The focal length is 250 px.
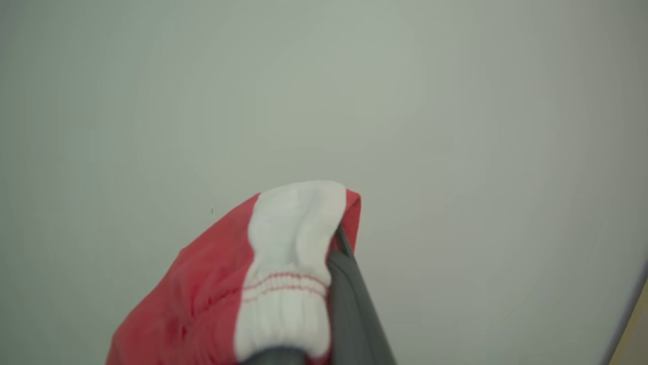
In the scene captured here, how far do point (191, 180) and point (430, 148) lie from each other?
435 millimetres

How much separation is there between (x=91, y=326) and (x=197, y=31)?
0.576 metres

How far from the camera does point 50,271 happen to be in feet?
1.392

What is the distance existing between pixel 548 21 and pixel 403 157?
36.7 centimetres

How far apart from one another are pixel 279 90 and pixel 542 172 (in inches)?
20.37

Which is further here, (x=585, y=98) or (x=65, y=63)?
(x=585, y=98)

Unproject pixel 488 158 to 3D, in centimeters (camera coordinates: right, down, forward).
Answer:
(30.8, -8.2, 45.2)

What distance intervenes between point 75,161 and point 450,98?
2.176 feet

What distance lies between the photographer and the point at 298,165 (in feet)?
1.503

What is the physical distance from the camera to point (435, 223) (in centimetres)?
46.2

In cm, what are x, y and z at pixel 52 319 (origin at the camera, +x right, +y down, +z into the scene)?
(-51.6, 22.4, 43.7)

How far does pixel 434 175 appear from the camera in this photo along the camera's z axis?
452 millimetres

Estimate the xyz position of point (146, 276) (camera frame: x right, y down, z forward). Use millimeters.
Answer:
(-331, 139, 452)

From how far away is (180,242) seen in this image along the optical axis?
0.451 meters

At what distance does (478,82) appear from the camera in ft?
1.418

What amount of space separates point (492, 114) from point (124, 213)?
2.253 feet

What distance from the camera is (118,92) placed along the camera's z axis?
1.303ft

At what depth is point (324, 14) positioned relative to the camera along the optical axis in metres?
0.418

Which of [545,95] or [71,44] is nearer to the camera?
[71,44]

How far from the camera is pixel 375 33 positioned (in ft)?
1.425

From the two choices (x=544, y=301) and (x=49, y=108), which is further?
(x=544, y=301)
